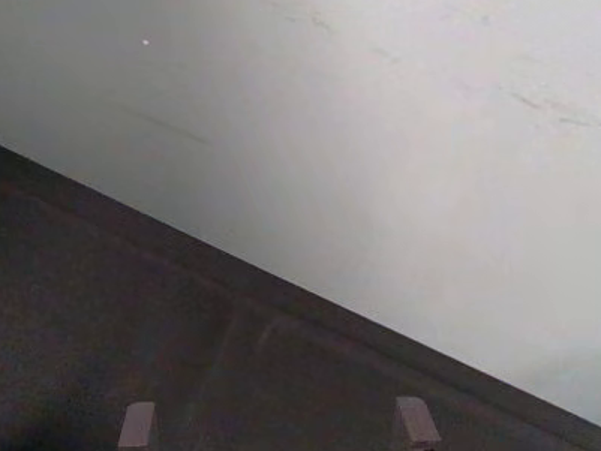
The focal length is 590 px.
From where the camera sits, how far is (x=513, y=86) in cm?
62.3

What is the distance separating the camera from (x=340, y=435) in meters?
0.33

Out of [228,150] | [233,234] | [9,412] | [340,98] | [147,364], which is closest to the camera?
[9,412]

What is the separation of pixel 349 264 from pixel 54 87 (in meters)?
0.45

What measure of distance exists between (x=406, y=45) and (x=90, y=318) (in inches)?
17.73

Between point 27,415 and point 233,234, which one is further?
point 233,234

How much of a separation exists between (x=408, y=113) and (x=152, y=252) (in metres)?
0.37

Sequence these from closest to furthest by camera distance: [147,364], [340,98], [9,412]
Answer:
[9,412]
[147,364]
[340,98]

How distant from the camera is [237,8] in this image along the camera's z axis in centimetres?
65.0

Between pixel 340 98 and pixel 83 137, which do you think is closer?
pixel 340 98

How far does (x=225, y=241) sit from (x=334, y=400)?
0.45 m

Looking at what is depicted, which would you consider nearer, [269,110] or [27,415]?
[27,415]

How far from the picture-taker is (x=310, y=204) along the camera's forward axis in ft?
2.38

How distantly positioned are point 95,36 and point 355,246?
16.25 inches

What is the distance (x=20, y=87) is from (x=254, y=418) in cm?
63.1

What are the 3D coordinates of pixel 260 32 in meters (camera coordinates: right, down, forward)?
(-0.046, -0.218, 0.655)

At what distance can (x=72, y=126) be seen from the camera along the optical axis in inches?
29.73

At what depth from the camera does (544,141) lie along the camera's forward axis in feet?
2.09

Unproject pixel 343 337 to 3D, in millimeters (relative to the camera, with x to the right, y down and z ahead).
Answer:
(28, 74, 397)

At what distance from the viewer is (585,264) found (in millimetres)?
680

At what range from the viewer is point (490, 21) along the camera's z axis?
0.60m

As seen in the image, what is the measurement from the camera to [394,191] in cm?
69.5

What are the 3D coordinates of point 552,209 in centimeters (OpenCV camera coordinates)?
(26.8, -1.8, 66.4)
